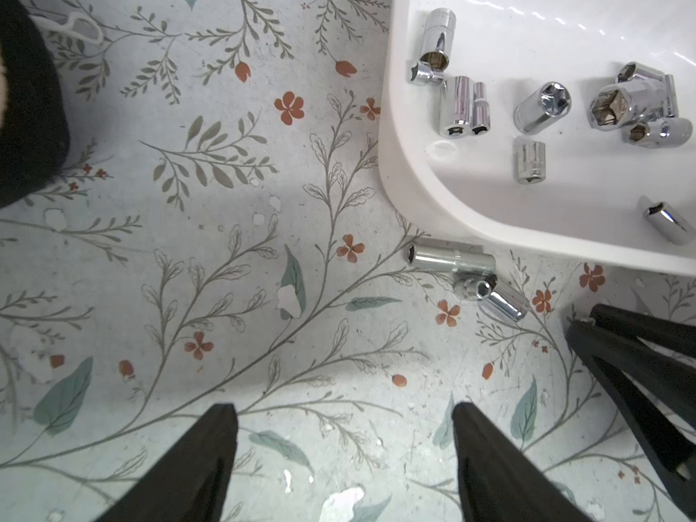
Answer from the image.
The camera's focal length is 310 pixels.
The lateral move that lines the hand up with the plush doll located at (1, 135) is 112 mm left.
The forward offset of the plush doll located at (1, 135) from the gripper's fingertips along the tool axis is 41 mm.
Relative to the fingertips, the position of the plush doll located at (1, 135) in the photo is higher.
